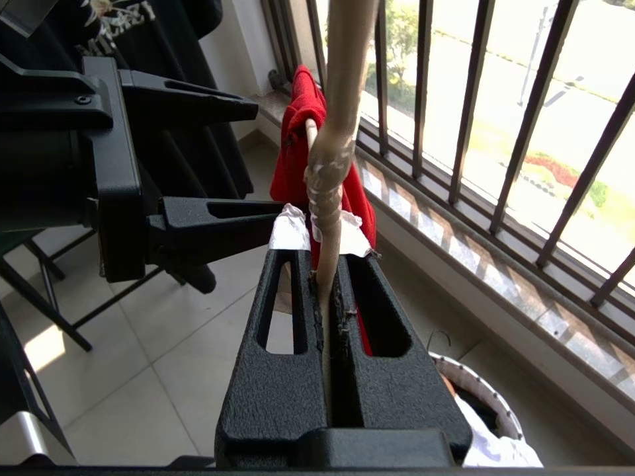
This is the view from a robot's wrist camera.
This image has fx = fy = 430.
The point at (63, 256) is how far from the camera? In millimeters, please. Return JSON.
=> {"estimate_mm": 1859}
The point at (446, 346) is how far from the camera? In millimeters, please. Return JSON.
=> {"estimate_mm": 1284}
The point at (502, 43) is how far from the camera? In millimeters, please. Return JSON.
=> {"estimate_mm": 785}
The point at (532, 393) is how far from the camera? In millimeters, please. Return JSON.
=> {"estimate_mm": 1169}
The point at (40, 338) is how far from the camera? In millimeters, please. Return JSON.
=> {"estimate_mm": 1658}
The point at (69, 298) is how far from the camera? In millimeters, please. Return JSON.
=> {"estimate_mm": 1723}
